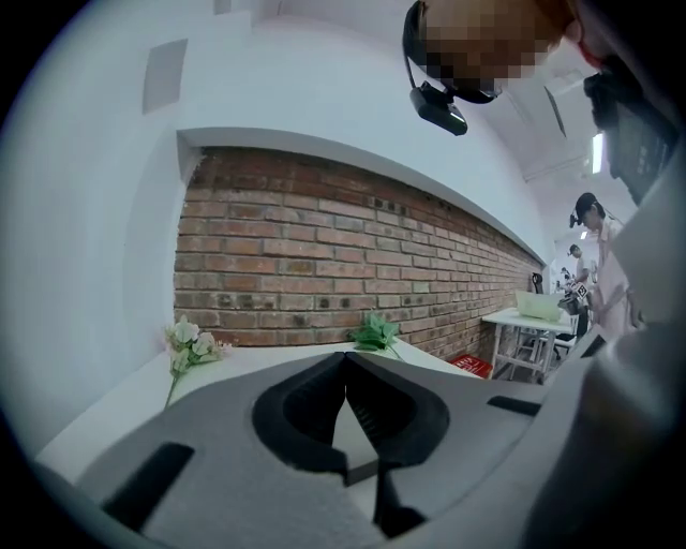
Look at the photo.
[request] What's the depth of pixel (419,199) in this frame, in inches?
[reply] 29.3 inches or so.
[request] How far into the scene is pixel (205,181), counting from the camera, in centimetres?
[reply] I'd estimate 41.1 centimetres.
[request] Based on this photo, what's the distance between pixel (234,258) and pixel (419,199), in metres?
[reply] I get 0.859 metres.
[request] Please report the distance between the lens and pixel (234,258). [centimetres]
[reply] I'd say 45.0 centimetres.
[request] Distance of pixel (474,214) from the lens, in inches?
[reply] About 33.8 inches from the camera.
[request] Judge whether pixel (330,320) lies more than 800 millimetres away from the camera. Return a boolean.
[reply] false
